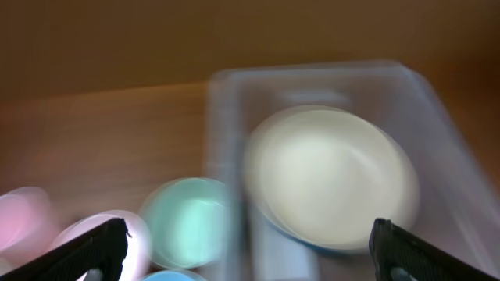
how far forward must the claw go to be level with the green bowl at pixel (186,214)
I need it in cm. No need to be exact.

22

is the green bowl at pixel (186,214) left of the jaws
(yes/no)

yes

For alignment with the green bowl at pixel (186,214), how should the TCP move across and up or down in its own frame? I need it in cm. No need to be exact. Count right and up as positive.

-10, -20

